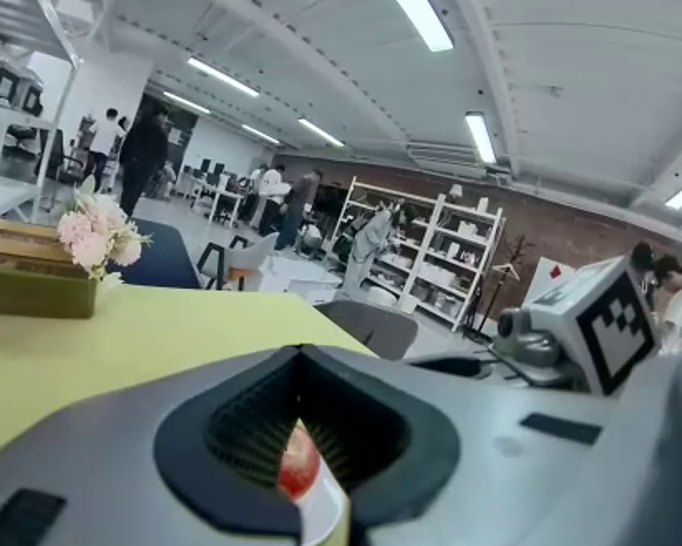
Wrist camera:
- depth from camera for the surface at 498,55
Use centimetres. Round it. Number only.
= 158
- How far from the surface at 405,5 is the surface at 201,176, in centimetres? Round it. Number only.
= 446
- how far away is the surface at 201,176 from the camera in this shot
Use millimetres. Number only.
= 4160
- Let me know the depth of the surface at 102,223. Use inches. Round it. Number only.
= 9
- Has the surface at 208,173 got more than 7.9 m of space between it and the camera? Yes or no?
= No
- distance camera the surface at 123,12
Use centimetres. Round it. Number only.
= 148
